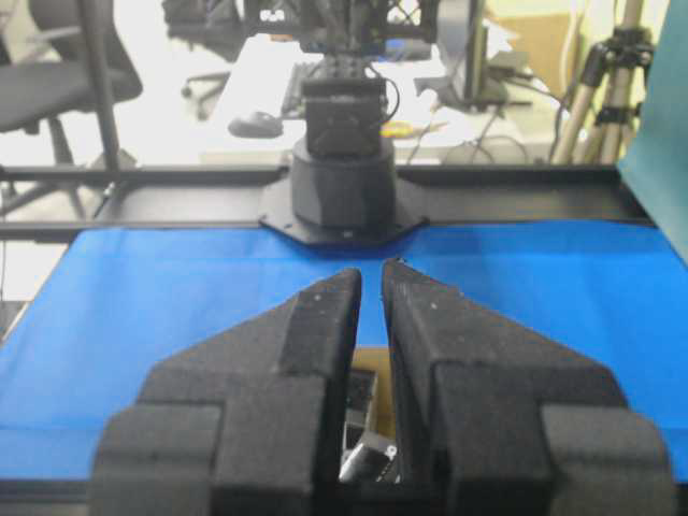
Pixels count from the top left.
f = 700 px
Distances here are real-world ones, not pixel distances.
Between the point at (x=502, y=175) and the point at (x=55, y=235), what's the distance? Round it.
around 0.53 m
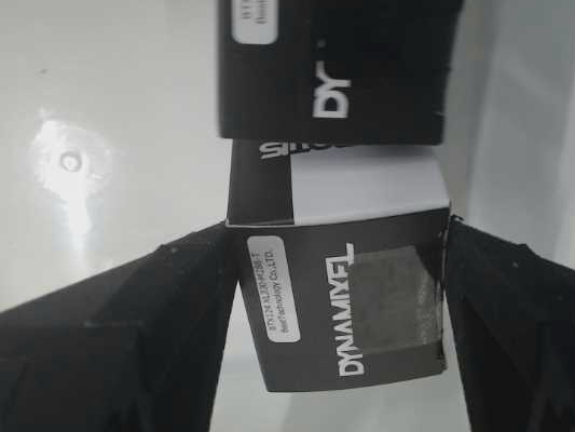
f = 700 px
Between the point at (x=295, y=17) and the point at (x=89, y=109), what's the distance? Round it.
around 0.10 m
